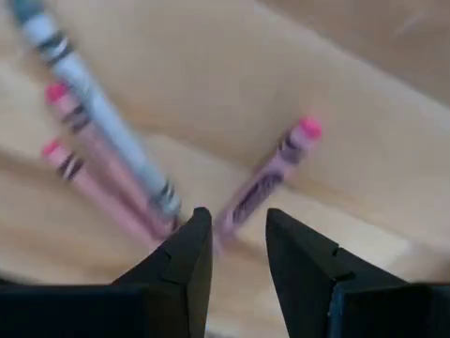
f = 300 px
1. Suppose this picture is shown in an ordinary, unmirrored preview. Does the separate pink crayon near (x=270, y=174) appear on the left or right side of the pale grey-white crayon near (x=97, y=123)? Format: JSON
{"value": "right"}
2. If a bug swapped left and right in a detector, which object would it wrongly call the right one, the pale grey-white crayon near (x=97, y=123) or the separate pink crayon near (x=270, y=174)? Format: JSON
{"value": "the pale grey-white crayon"}
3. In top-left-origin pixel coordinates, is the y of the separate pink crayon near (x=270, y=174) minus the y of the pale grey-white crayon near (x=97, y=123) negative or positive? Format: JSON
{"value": "positive"}
